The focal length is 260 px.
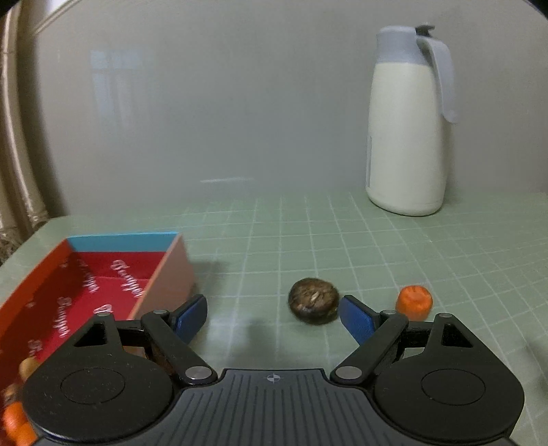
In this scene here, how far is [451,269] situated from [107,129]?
62.6cm

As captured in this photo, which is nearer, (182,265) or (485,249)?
(182,265)

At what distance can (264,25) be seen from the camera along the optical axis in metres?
0.314

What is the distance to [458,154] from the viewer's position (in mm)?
386

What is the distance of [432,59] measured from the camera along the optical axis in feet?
0.633

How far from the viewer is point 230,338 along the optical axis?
0.627ft

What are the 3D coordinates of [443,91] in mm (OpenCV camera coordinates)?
(185, -158, 197)

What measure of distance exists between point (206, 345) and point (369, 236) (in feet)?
0.729

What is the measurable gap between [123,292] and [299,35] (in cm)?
44.6

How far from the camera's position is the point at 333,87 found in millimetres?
362

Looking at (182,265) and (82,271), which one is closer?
(182,265)

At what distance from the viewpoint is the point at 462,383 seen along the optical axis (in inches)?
1.80

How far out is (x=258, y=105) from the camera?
0.389 m

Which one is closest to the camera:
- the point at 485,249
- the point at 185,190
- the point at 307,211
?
the point at 485,249

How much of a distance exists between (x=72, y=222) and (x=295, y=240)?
473 millimetres

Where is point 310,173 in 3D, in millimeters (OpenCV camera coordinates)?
(65, -113, 440)

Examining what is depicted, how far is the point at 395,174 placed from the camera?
1.015 feet

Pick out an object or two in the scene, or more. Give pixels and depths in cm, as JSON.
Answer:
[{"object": "brown fruit", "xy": [313, 305], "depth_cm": 18.7}, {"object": "box", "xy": [103, 274], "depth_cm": 25.6}, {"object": "green grid mat", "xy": [377, 247], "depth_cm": 27.7}, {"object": "white jug", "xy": [408, 137], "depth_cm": 27.4}, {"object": "orange fruit", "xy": [413, 302], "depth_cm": 17.2}]
